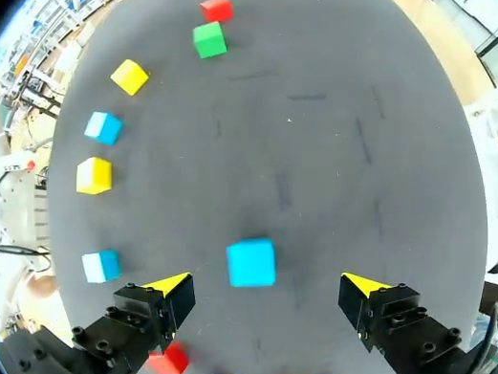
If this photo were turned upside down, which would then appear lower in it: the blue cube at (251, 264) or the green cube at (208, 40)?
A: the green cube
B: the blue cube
A

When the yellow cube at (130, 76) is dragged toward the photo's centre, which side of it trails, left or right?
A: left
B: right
A

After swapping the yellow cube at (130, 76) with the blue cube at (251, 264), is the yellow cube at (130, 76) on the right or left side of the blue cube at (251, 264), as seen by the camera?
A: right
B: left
A

